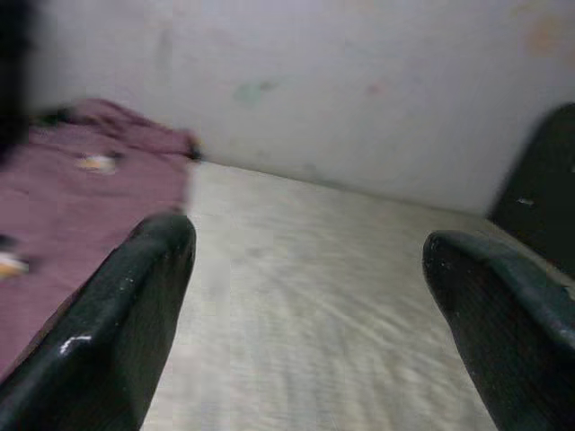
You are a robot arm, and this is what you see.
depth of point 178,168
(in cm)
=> 106.8
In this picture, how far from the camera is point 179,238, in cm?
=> 8.6
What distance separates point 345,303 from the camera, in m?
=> 0.768
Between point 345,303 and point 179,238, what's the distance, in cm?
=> 72.0
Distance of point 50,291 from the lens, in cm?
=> 55.2
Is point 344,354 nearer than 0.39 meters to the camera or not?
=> no
